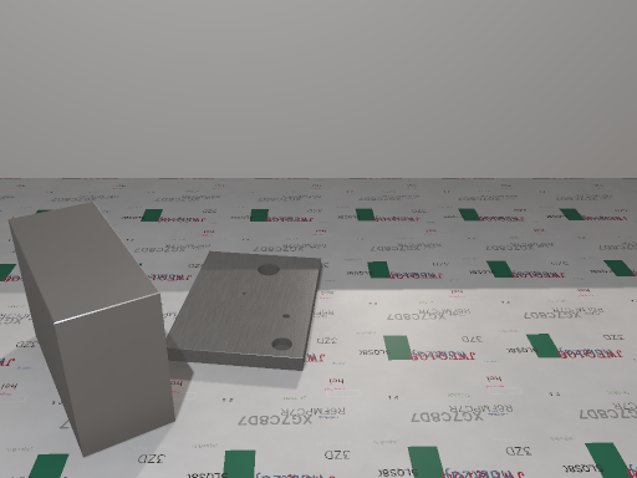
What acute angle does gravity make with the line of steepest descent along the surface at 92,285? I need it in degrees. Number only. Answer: 90
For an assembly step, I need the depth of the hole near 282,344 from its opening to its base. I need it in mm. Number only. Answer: 9
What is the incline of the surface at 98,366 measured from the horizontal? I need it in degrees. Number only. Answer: 90
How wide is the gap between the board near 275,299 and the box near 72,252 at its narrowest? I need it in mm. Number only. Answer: 21
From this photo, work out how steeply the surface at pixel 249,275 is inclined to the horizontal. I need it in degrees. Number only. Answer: 0
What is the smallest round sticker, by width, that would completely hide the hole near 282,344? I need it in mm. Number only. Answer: 22
